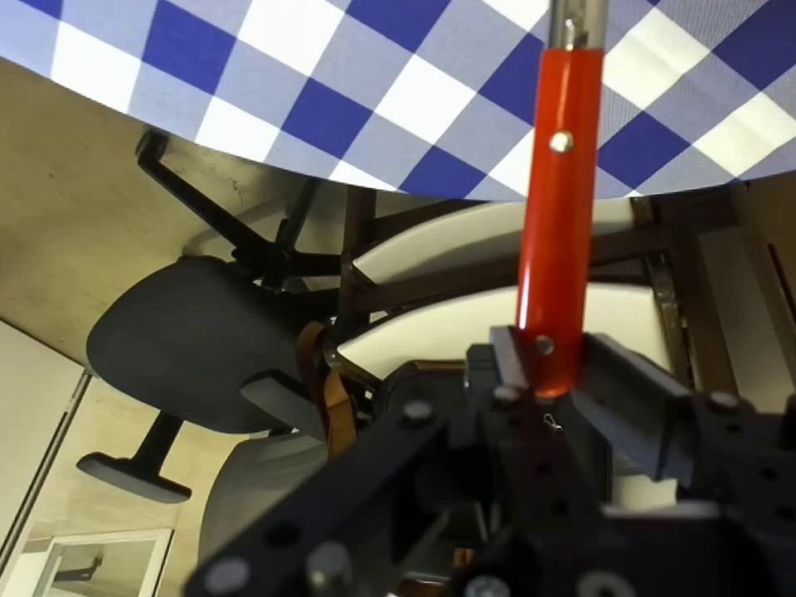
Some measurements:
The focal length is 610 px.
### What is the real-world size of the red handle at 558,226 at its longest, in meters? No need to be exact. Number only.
0.09

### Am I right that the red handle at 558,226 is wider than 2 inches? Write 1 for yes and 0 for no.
0

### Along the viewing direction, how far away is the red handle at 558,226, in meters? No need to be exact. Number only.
0.15

